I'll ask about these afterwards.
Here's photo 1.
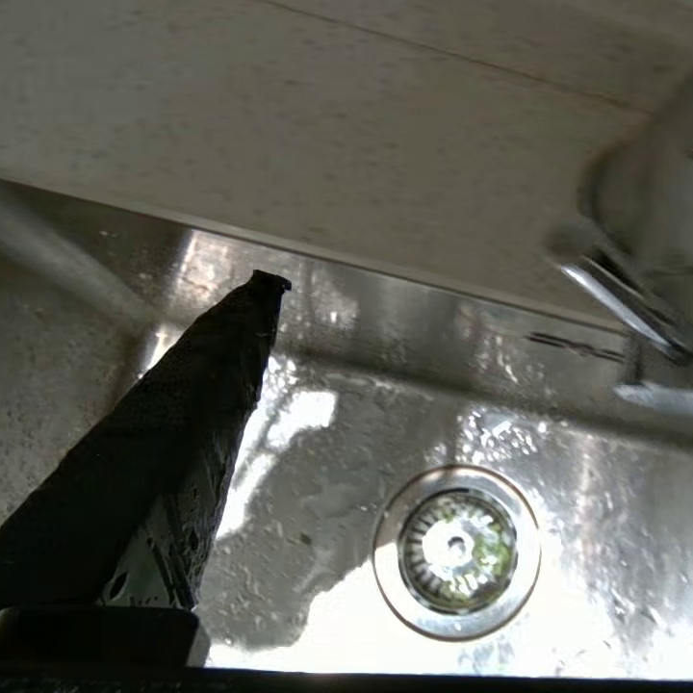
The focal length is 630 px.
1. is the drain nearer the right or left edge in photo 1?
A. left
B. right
B.
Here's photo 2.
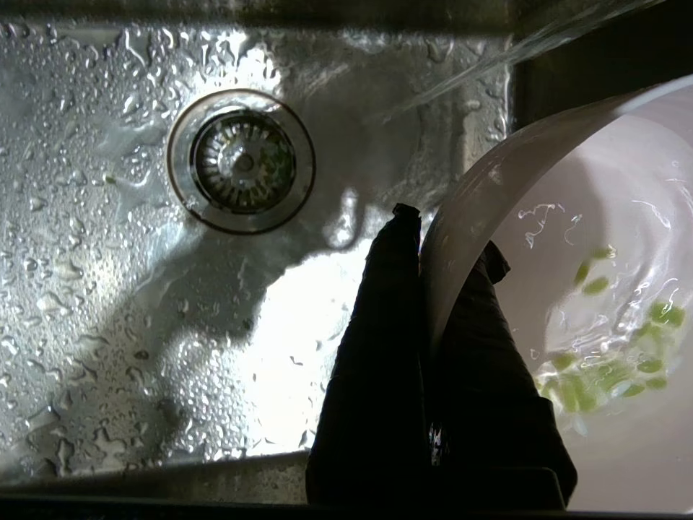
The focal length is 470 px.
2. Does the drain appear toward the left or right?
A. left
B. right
A.
